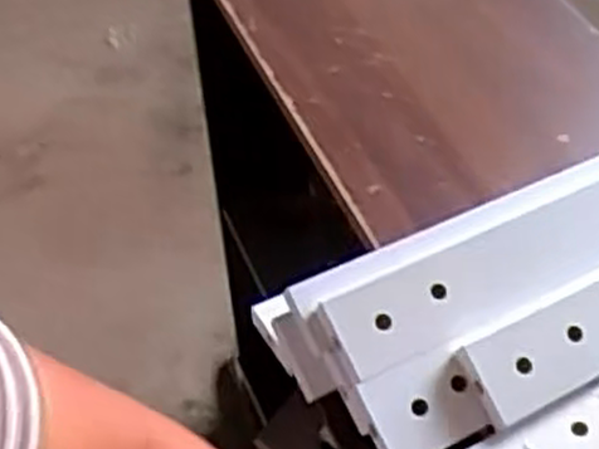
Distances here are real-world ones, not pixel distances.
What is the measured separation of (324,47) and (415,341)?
0.46m

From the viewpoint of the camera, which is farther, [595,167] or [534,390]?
[595,167]

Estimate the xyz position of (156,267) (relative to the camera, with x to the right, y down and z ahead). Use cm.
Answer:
(-29.7, 9.0, 213.5)

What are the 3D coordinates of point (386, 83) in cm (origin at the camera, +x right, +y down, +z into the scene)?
(8.4, -13.6, 93.6)

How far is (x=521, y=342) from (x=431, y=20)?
0.58 metres

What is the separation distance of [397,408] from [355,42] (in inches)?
19.03

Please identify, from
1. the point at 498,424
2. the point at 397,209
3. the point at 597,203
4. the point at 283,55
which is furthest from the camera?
the point at 283,55

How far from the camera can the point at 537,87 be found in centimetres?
107.5

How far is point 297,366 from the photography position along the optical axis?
2.222ft

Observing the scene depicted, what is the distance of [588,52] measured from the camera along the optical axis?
101.9 centimetres

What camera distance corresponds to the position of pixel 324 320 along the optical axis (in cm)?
65.5

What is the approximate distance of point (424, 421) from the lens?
63.3 centimetres

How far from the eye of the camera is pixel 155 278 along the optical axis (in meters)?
2.12

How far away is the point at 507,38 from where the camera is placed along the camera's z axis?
108.0 centimetres

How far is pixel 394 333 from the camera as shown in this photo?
0.65 m

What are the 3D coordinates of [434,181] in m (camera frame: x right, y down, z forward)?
(0.119, -0.038, 0.850)

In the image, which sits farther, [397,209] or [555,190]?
[397,209]

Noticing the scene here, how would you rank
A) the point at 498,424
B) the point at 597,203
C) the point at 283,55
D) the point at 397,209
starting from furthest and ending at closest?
the point at 283,55 > the point at 397,209 > the point at 597,203 > the point at 498,424

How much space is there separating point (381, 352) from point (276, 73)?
42.7 centimetres

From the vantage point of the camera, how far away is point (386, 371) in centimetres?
63.3

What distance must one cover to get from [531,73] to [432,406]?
21.93 inches

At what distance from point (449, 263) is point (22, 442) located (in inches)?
14.56
